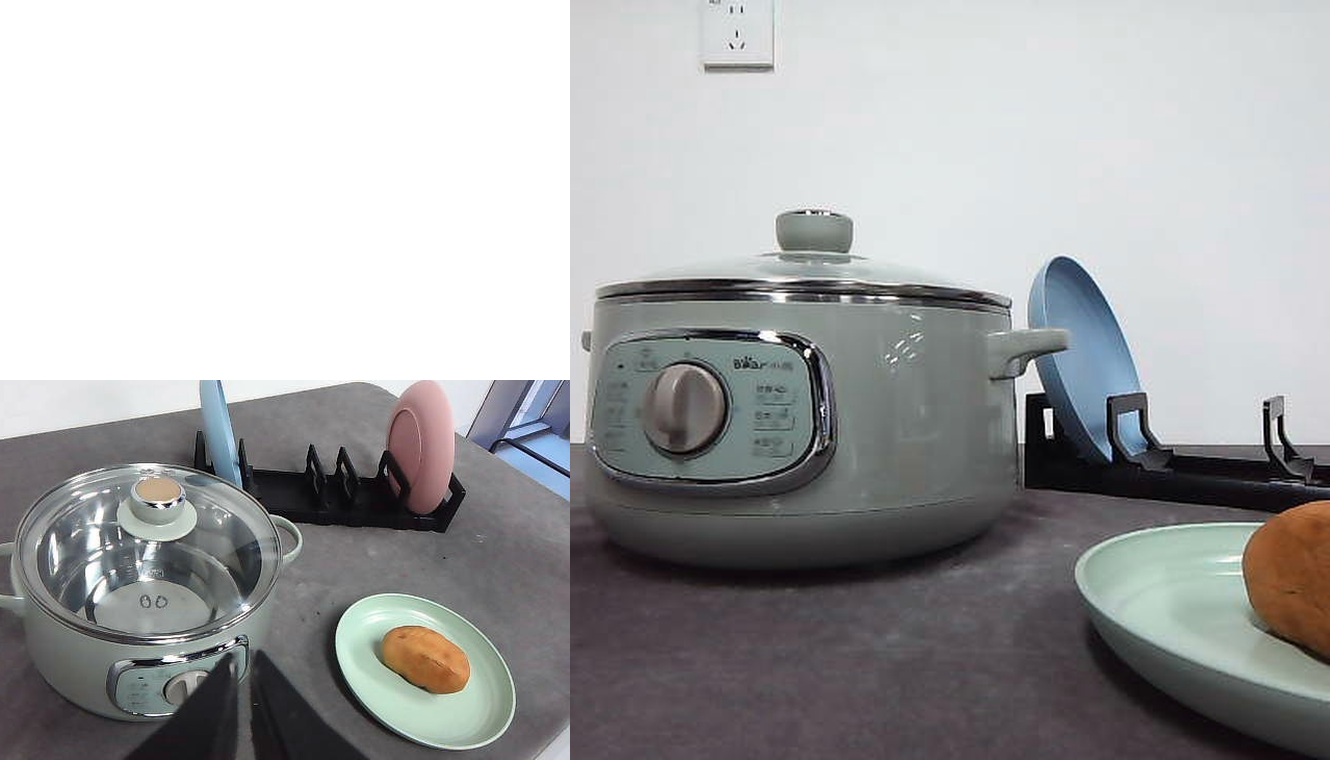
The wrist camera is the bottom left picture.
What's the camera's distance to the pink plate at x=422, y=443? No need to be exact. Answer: 26 in.
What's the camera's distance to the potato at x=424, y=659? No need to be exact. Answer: 20 in.
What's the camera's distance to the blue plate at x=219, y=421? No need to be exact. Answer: 23 in.
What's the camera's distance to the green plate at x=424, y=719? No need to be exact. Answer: 20 in.
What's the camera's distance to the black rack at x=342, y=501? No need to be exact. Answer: 29 in.
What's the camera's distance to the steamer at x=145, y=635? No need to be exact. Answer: 14 in.
